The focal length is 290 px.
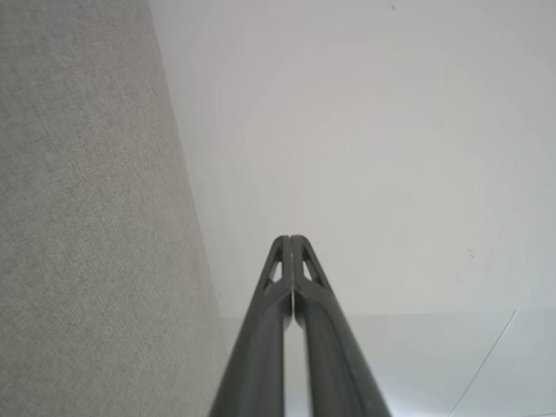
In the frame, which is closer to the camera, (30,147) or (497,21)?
(30,147)

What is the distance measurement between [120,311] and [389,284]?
0.64 meters

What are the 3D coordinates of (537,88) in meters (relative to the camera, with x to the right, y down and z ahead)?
(0.433, -0.200, 0.432)

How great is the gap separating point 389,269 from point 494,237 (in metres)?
0.24

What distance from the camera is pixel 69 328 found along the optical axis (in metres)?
0.18

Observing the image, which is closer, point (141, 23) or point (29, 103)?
point (29, 103)

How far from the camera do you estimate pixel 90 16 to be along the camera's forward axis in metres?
0.19

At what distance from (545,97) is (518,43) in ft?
0.35

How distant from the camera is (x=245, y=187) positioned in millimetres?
629

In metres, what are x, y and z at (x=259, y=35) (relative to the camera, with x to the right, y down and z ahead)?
(-0.031, -0.293, 0.471)

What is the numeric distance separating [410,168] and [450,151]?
0.254ft

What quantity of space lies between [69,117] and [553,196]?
0.77 meters

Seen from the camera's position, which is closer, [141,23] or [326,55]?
[141,23]

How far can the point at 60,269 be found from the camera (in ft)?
0.57

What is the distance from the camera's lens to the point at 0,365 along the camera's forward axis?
14.0cm

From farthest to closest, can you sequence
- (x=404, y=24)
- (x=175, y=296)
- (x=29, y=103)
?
(x=404, y=24) → (x=175, y=296) → (x=29, y=103)

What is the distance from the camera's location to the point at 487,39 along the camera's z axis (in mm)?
412

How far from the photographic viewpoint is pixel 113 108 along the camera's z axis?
0.720 ft

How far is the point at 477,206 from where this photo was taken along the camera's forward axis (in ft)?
1.87

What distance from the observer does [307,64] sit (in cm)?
48.5

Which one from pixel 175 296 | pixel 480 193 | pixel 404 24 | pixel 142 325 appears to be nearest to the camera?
pixel 142 325

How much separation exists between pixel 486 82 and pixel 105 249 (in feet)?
1.90

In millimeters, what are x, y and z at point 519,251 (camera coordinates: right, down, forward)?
(548, 97, 609)
